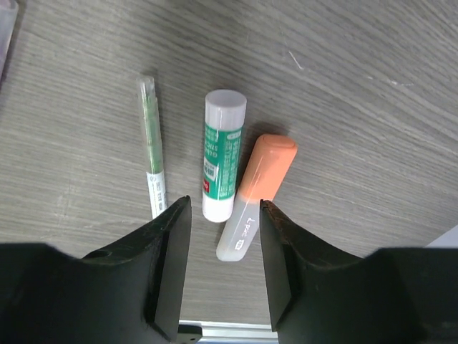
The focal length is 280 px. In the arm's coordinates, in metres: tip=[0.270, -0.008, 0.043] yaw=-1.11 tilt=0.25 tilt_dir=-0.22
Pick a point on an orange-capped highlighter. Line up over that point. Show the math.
Orange-capped highlighter: at (258, 189)
Spot straight below the gripper: (221, 190)
Error right in the picture ≈ 0.022 m
Error up in the picture ≈ -0.004 m
Picture right, in the arm's axes = (cos(yaw), sin(yaw)) = (cos(-1.11), sin(-1.11)) = (0.445, -0.896)
Picture up, in the arm's axes = (-sin(yaw), cos(yaw)) = (0.896, 0.445)
Move = error right × picture right + error up × picture up = 0.022 × (0.445, -0.896) + (-0.004) × (0.896, 0.445) = (0.006, -0.021) m
Target = tip + move = (0.270, -0.008) + (0.006, -0.021) = (0.276, -0.029) m
Length of the move = √(0.006² + (-0.021)²) = 0.022 m
Lined up to begin with (within 0.02 m)? 0.022 ≥ 0.02, so no
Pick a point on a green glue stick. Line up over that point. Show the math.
Green glue stick: at (221, 154)
Spot straight below the gripper: (221, 190)
Error right in the picture ≈ 0.000 m
Error up in the picture ≈ 0.025 m
Picture right, in the arm's axes = (cos(yaw), sin(yaw)) = (cos(-1.11), sin(-1.11)) = (0.445, -0.896)
Picture up, in the arm's axes = (-sin(yaw), cos(yaw)) = (0.896, 0.445)
Move = error right × picture right + error up × picture up = 0.000 × (0.445, -0.896) + 0.025 × (0.896, 0.445) = (0.022, 0.011) m
Target = tip + move = (0.270, -0.008) + (0.022, 0.011) = (0.292, 0.003) m
Length of the move = √(0.022² + 0.011²) = 0.025 m
Lined up to begin with (within 0.02 m)? 0.025 ≥ 0.02, so no
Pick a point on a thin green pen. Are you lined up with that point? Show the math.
Thin green pen: at (151, 142)
Spot straight below the gripper: (221, 190)
Error right in the picture ≈ -0.035 m
Error up in the picture ≈ 0.029 m
Picture right, in the arm's axes = (cos(yaw), sin(yaw)) = (cos(-1.11), sin(-1.11)) = (0.445, -0.896)
Picture up, in the arm's axes = (-sin(yaw), cos(yaw)) = (0.896, 0.445)
Move = error right × picture right + error up × picture up = -0.035 × (0.445, -0.896) + 0.029 × (0.896, 0.445) = (0.010, 0.044) m
Target = tip + move = (0.270, -0.008) + (0.010, 0.044) = (0.280, 0.036) m
Length of the move = √(0.010² + 0.044²) = 0.045 m
Lined up (within 0.02 m)? 0.045 ≥ 0.02, so no
